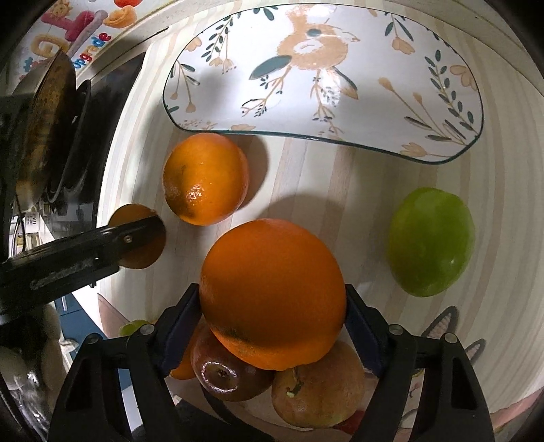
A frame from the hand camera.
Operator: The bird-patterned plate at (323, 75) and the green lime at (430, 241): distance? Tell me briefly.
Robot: Straight line: 140 mm.
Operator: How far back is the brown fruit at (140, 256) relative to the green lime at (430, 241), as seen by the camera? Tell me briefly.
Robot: Roughly 60 mm.
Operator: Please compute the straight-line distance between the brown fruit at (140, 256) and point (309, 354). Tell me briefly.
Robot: It's about 136 mm.
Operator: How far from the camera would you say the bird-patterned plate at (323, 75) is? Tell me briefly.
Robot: The camera is 127 mm from the bird-patterned plate at (323, 75).
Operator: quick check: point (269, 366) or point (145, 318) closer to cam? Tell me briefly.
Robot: The nearer one is point (269, 366).
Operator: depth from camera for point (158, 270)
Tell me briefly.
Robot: Maybe 189 mm.
